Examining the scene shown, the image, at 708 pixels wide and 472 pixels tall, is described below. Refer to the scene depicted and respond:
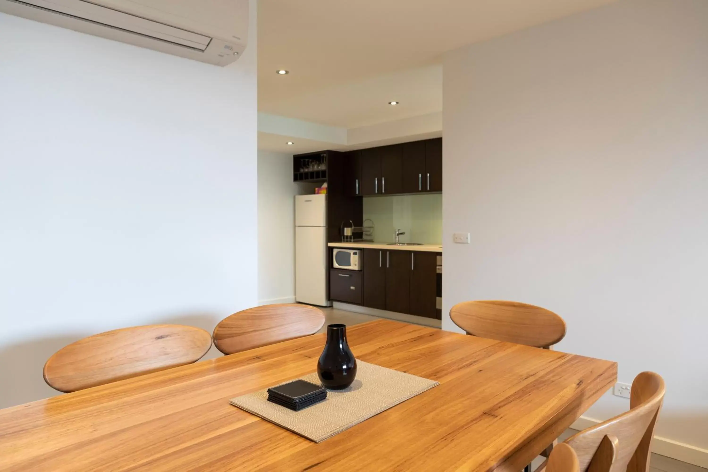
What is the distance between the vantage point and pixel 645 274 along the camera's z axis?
2447 millimetres

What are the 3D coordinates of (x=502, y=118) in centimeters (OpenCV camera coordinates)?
(102, -81, 301)

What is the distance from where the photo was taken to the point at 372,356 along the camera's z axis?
1524 millimetres

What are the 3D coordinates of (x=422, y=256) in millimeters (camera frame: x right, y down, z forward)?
(818, 247, 5270)

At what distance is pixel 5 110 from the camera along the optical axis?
1790 millimetres

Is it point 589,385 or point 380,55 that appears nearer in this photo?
point 589,385

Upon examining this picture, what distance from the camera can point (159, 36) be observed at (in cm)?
203

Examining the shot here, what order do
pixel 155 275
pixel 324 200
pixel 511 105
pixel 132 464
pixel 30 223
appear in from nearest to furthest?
pixel 132 464 < pixel 30 223 < pixel 155 275 < pixel 511 105 < pixel 324 200

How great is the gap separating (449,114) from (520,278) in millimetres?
1313

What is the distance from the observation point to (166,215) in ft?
7.30

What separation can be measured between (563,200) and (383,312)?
350 centimetres

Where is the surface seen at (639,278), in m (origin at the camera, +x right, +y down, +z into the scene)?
(1.60, 0.24, 2.47)

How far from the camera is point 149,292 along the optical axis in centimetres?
219

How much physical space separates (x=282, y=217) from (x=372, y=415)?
5.87 meters

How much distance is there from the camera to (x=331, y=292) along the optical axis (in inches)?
252

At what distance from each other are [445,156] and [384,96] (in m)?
1.43

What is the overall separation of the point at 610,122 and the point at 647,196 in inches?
18.9

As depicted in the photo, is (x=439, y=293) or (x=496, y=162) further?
(x=439, y=293)

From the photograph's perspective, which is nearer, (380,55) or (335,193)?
(380,55)

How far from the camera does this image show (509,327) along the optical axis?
6.39 feet

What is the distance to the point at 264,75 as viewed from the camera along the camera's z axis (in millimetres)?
3824

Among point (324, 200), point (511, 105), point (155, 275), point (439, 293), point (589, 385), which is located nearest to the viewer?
point (589, 385)

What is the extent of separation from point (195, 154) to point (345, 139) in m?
3.94
